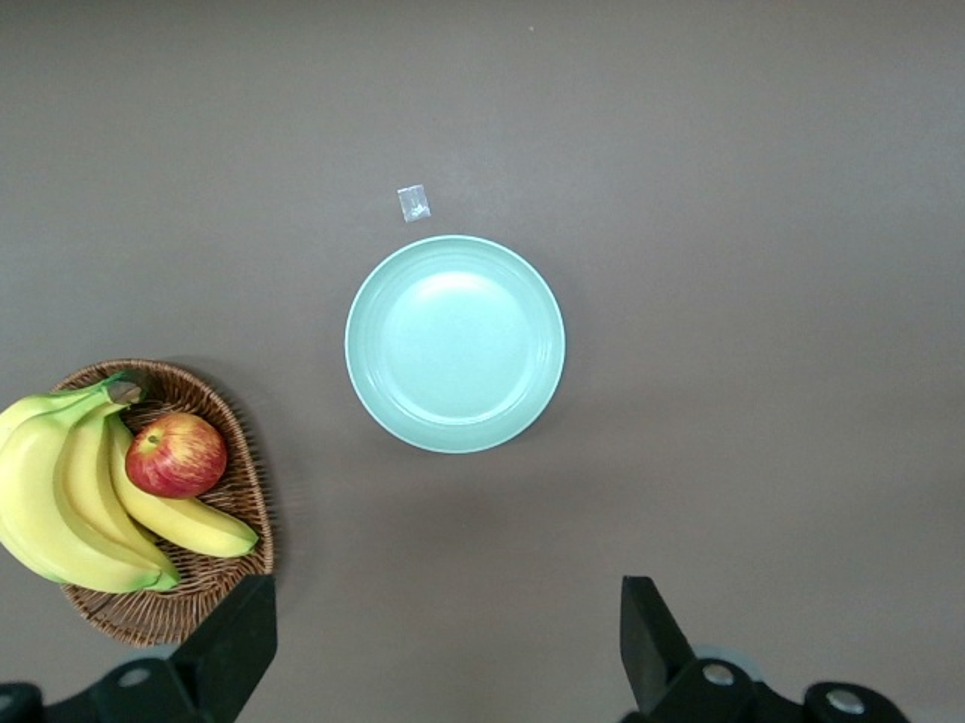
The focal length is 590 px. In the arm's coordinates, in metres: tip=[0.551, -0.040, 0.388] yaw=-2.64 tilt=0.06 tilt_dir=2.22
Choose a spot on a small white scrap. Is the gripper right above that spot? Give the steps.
Small white scrap: pixel (413, 204)
Going straight down, the gripper lands at: (473, 374)
Offset right in the image ≈ -0.051 m
Offset up in the image ≈ 0.158 m
Image right, in the arm's axes = (cos(yaw), sin(yaw)) = (cos(-2.64), sin(-2.64)) = (-0.877, -0.481)
Image up, in the arm's axes = (-sin(yaw), cos(yaw)) = (0.481, -0.877)
Move = offset right · image right + offset up · image up = -0.051 · (-0.877, -0.481) + 0.158 · (0.481, -0.877) = (0.121, -0.114) m
New position = tip + move = (0.551, -0.040) + (0.121, -0.114) = (0.672, -0.154) m
Distance to move = √(0.121² + (-0.114)²) = 0.166 m
Lined up (within 0.02 m)? 0.166 ≥ 0.02, so no
